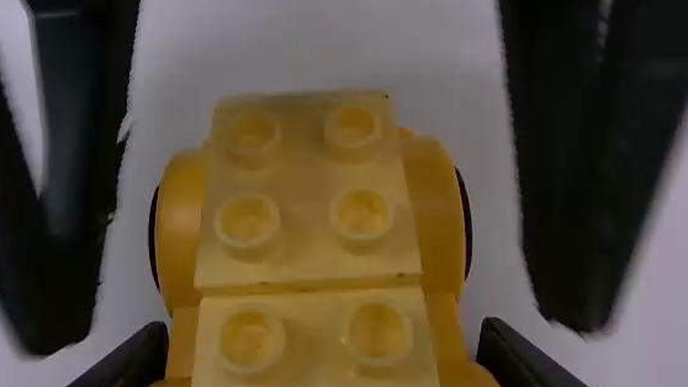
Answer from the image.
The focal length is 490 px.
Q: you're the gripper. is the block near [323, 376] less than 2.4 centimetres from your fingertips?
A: no
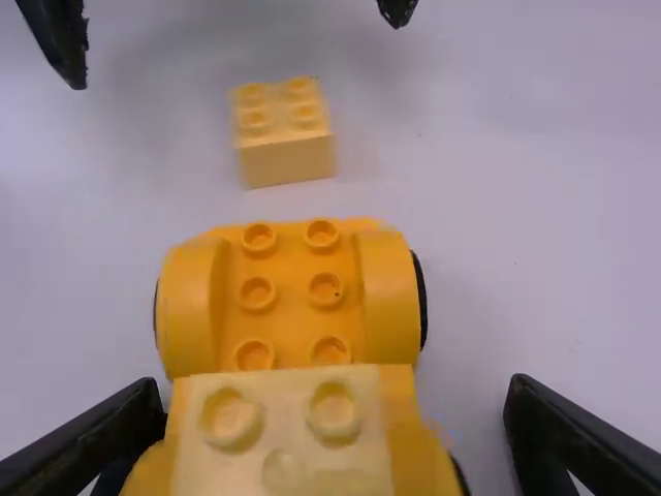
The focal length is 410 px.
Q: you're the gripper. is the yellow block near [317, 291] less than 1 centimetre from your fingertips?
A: no
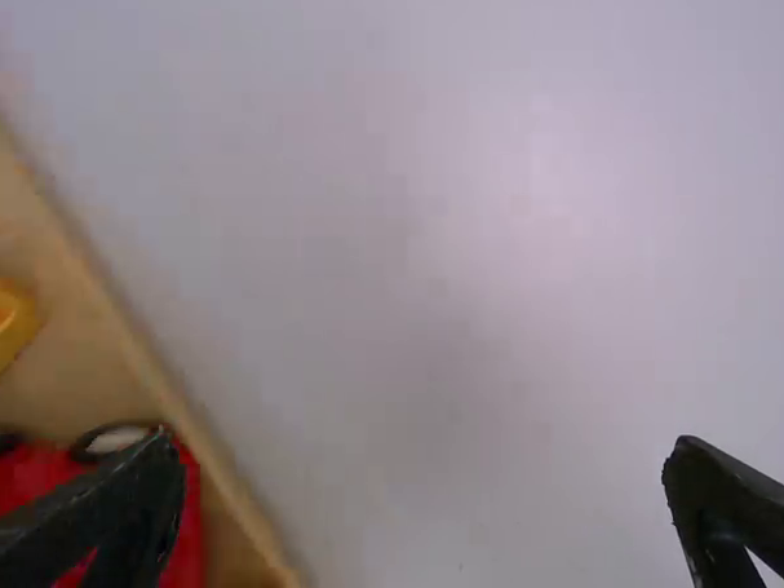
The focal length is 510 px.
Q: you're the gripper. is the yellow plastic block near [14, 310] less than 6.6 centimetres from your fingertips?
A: no
